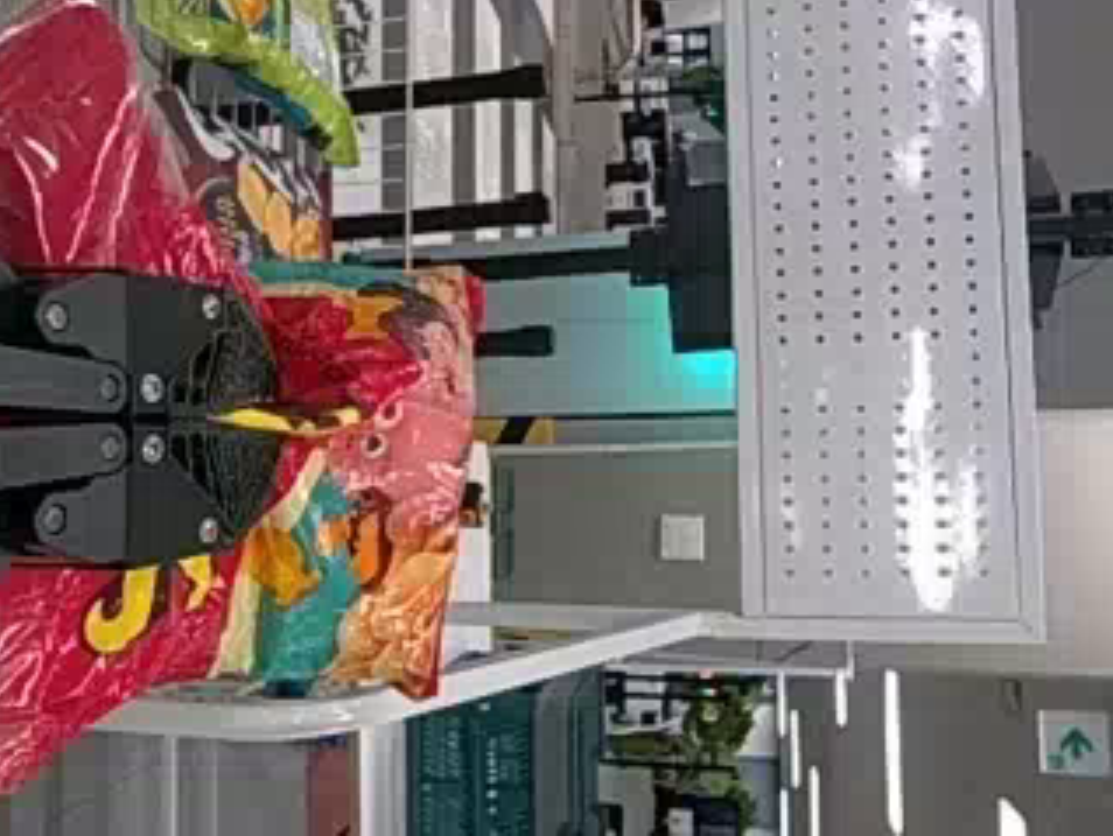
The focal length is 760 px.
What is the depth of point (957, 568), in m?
0.503
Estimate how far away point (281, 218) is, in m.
0.468
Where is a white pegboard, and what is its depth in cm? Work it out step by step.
Pixel: (876, 145)
Edges: (740, 323), (1026, 313)
Size in pixels = sqrt((1026 - 740)^2 + (323 - 313)^2) = 286 px
Real size ≈ 18.9 cm
Depth = focal length * real size / size in pixels = 760 * 18.9 / 286 = 50.2 cm
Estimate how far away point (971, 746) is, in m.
2.522
